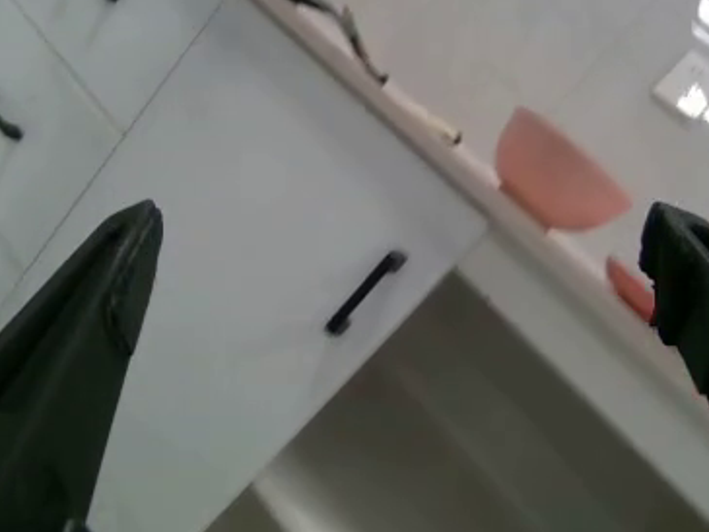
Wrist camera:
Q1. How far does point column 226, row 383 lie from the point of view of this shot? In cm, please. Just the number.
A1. 66.3

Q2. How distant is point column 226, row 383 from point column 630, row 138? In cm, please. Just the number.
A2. 78.2

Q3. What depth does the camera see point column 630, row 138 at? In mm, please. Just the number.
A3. 1045

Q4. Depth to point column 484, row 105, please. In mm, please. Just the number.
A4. 1159

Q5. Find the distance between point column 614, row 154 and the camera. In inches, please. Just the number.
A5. 41.4

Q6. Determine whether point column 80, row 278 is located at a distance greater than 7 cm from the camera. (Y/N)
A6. Y.

